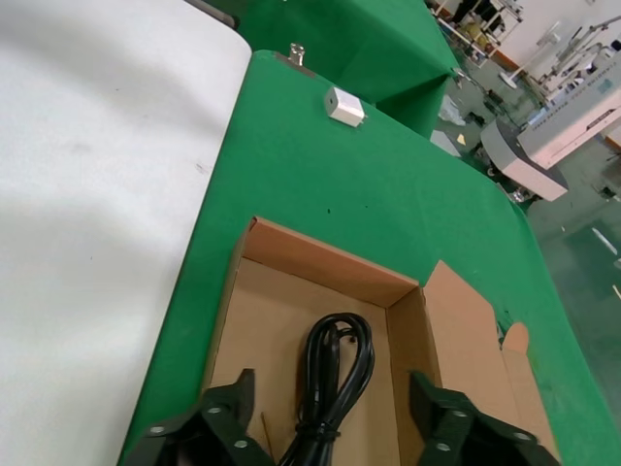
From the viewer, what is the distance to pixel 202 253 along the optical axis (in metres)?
0.325

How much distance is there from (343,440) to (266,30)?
105.5 centimetres

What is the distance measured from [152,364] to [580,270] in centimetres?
343.6

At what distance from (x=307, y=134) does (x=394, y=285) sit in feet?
0.837

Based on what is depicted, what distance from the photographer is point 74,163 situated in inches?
12.18

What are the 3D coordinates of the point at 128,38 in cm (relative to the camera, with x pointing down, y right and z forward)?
(-23.1, -21.5, 44.0)

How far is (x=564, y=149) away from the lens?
2726 millimetres

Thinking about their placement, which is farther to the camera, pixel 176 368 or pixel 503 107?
pixel 503 107

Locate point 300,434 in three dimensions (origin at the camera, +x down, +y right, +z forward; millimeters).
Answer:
(137, -8, 260)

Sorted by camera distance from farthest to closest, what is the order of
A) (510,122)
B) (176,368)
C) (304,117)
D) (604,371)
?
(510,122) → (604,371) → (304,117) → (176,368)

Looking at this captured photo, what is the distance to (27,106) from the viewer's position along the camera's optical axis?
12.48 inches

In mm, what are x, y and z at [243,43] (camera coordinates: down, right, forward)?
(-296, -107, 581)

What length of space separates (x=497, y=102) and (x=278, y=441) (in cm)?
521.8

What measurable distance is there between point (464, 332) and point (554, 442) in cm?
18.4

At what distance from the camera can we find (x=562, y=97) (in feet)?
8.968

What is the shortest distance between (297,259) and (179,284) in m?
0.103

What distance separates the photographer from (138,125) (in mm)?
371

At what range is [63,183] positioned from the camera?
29.5 cm

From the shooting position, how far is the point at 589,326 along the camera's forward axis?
245.8 cm

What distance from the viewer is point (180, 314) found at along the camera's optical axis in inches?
11.23

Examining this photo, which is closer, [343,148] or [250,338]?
[250,338]

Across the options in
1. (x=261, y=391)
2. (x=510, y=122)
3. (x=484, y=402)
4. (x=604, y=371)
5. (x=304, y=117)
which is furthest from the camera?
(x=510, y=122)

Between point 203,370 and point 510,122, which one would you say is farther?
point 510,122
